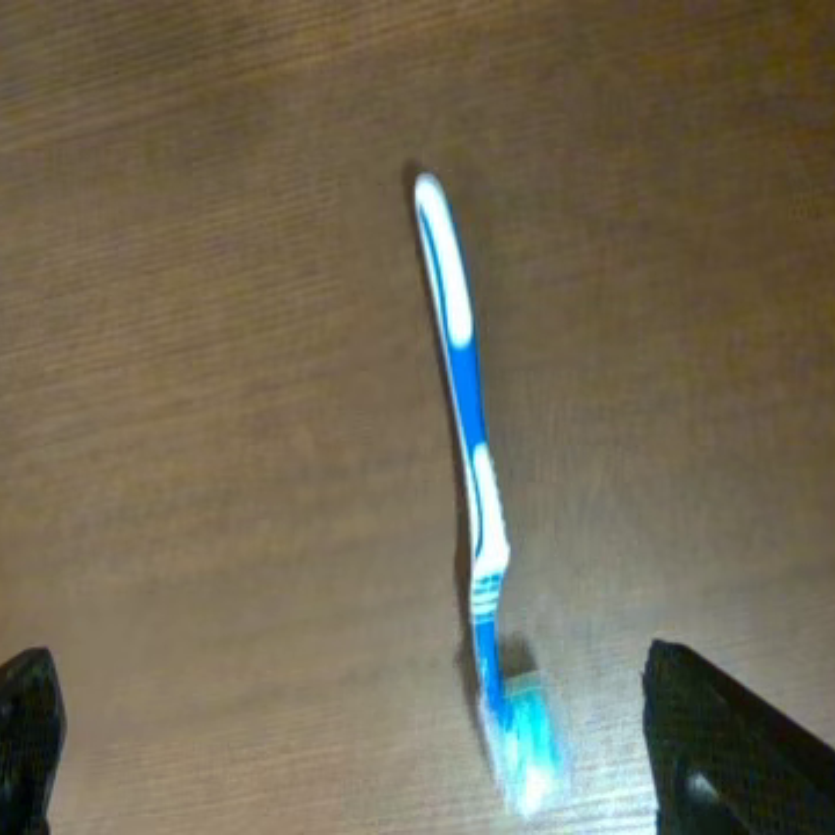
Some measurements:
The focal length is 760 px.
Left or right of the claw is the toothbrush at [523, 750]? Hmm, right.
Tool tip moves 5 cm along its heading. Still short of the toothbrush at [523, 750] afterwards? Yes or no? yes
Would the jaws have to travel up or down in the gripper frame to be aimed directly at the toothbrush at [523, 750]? The gripper should go down.
